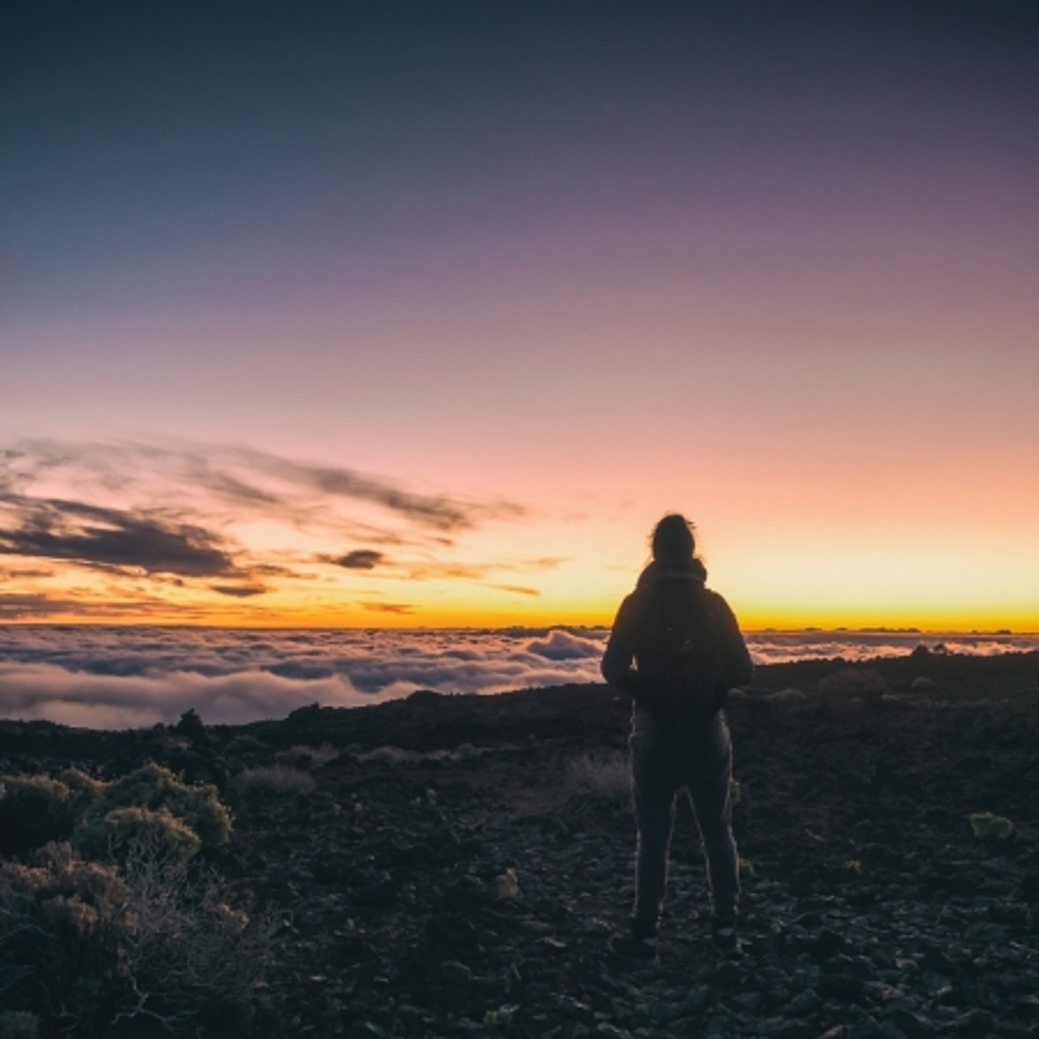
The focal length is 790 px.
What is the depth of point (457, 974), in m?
5.65
